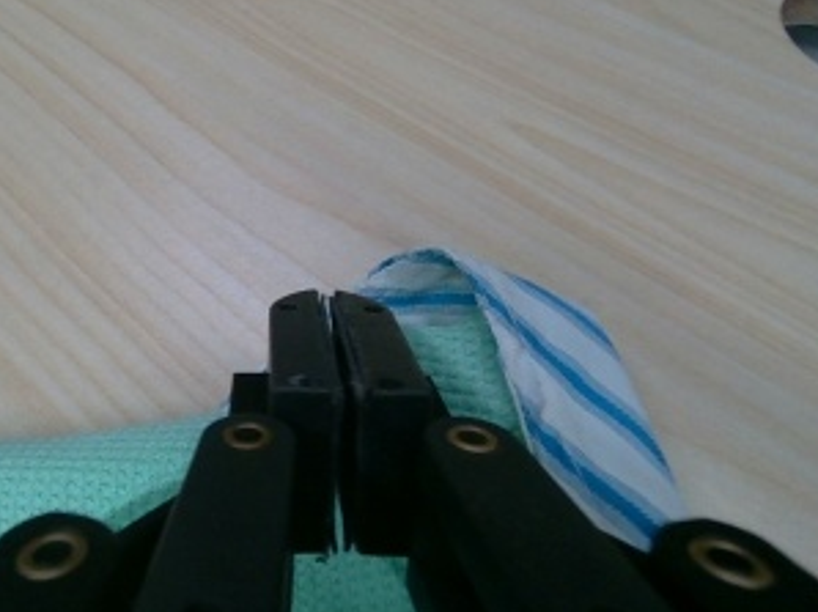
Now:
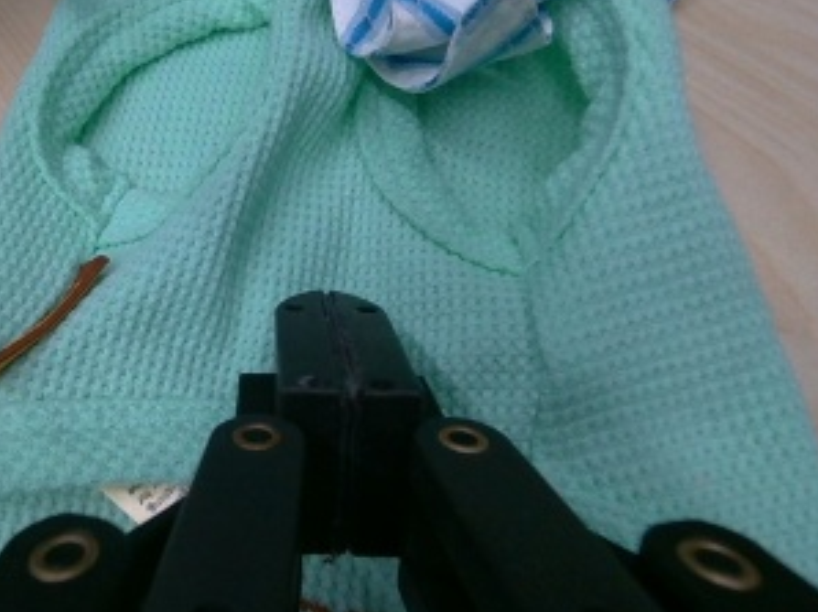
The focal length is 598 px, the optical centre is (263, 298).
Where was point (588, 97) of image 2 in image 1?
out of view
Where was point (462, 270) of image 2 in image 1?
out of view
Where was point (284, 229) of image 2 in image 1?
out of view
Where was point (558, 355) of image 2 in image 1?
out of view
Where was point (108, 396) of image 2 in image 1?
out of view
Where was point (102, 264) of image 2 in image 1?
out of view
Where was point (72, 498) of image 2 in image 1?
out of view
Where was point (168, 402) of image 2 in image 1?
out of view
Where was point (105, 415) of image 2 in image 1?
out of view
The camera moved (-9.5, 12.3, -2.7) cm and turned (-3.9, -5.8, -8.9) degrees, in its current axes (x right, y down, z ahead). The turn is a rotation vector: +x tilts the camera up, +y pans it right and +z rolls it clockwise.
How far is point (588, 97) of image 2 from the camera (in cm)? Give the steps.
In image 1: out of view, so can't triangulate
Depth by eye ~ 10.9 cm
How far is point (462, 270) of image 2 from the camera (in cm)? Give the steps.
In image 1: out of view, so can't triangulate
Depth by eye ~ 10.0 cm
